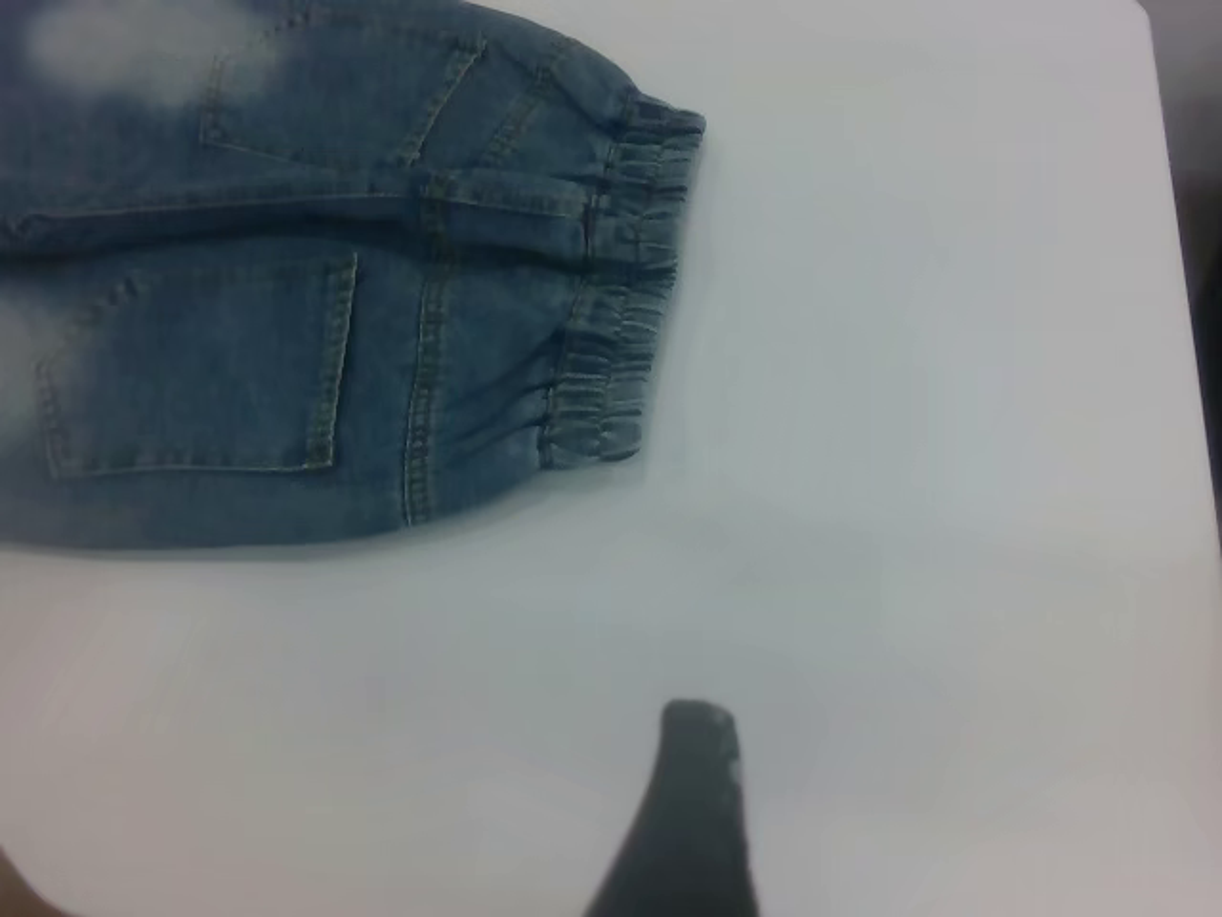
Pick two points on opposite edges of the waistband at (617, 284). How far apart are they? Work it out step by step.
Physical size ≈ 3.6 cm
Endpoints: (586, 278), (668, 296)
Size in pixels = sqrt((668 - 586)^2 + (296 - 278)^2) = 84 px
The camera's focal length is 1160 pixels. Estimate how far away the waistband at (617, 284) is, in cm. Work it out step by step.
Depth = focal length * physical size / size in pixels = 1160 * 3.6 / 84 = 49.7 cm
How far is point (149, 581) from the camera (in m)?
0.443
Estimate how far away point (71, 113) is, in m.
0.558
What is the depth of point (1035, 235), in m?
0.530
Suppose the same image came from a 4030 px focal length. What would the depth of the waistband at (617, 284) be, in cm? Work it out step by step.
Depth = focal length * physical size / size in pixels = 4030 * 3.6 / 84 = 172.7 cm
